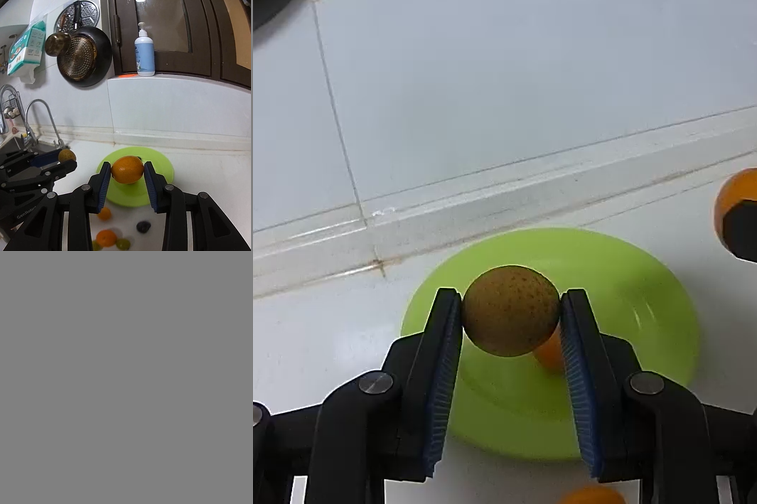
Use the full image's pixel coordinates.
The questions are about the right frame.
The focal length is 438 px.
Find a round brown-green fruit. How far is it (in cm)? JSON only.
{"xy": [510, 309], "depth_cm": 10.6}
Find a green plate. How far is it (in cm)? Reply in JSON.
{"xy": [630, 306], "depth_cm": 32.6}
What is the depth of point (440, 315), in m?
0.106
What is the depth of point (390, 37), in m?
0.318
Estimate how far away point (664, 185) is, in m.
0.481
